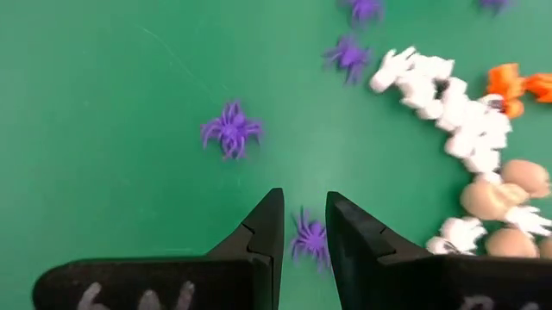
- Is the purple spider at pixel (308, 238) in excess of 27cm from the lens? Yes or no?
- No
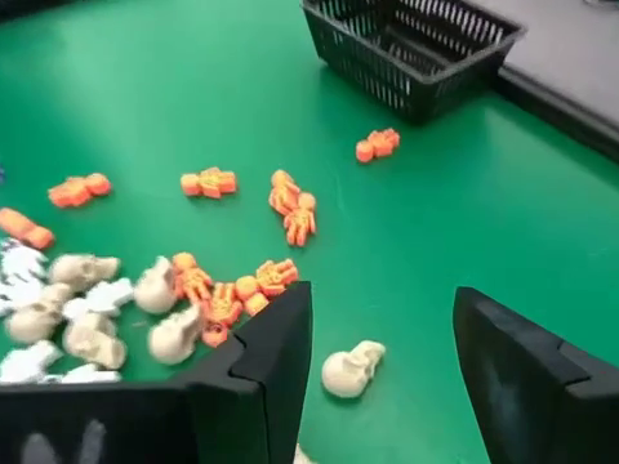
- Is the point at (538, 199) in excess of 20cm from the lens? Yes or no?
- Yes
